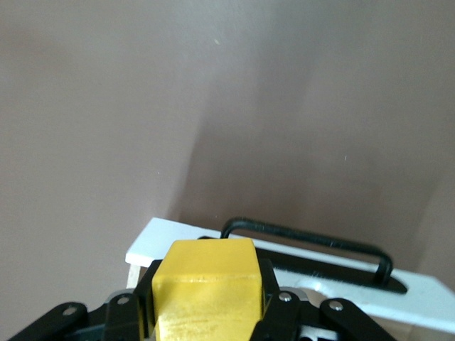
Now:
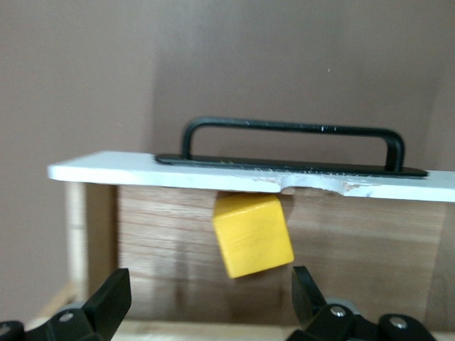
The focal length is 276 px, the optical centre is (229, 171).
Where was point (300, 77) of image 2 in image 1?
[320, 159]
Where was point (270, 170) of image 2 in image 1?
[286, 270]
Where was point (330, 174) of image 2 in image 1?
[331, 280]
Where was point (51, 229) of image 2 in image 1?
[83, 247]
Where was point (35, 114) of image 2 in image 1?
[88, 152]
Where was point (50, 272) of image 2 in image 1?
[76, 282]
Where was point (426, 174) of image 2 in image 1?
[406, 290]
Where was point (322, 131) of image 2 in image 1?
[331, 246]
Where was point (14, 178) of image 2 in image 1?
[60, 201]
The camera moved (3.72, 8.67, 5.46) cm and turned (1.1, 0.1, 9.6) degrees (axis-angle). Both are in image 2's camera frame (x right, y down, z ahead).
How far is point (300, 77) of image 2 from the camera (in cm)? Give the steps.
In image 1: (320, 159)
Lens distortion: small
Without the rotation = (320, 159) rotated by (-1.1, -0.1, -9.6) degrees = (317, 149)
Parallax in y = 149 - 77 = 72 px
Pixels from centre = 149 - 171 = -22 px
Depth = (focal length * move down - pixels from centre * move ahead) / parallax = (276 * 8.67 - (-22) * 5.46) / 72 = (2392.92 - (-120.12)) / 72 = 2513.04 / 72 = 34.9 cm
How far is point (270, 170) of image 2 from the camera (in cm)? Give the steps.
In image 1: (286, 270)
Lens distortion: small
Without the rotation = (286, 270) rotated by (-1.1, -0.1, -9.6) degrees = (302, 265)
Parallax in y = 265 - 170 = 95 px
Pixels from centre = 265 - 171 = 94 px
Depth = (focal length * move down - pixels from centre * move ahead) / parallax = (276 * 8.67 - 94 * 5.46) / 95 = (2392.92 - 513.24) / 95 = 1879.68 / 95 = 19.8 cm
